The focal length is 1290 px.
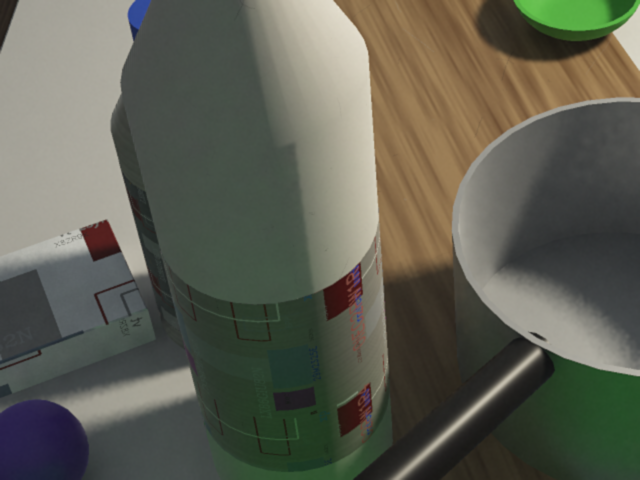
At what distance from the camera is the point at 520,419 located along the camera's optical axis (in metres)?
0.583

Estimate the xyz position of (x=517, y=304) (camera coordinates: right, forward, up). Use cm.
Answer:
(10.2, 66.5, -3.3)

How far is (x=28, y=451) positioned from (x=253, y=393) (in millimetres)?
121

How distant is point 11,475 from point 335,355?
169 millimetres

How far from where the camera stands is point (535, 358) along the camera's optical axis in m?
0.529

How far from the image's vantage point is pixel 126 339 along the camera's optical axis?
26.14 inches

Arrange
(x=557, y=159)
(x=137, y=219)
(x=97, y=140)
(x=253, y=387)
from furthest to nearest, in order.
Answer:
(x=97, y=140), (x=557, y=159), (x=137, y=219), (x=253, y=387)

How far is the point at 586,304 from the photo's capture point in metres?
0.662

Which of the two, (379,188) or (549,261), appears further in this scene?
(379,188)

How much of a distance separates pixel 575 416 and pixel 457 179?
21.5cm

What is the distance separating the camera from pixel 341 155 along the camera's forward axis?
445mm

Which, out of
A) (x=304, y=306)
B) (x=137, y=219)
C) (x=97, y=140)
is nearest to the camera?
(x=304, y=306)

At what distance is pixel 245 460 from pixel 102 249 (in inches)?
6.72

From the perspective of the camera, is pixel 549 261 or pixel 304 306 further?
pixel 549 261

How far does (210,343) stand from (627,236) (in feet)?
0.915

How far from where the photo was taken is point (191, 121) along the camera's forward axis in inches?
16.68

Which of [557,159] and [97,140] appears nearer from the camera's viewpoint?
[557,159]

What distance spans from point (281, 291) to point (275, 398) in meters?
0.067

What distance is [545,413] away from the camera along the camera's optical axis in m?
0.565

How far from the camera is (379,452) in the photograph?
59.2 centimetres

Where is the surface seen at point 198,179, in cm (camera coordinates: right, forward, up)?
(-4.1, 43.7, 2.1)

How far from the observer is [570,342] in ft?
2.119

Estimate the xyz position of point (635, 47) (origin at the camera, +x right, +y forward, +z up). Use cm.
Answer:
(19.7, 80.3, 12.0)
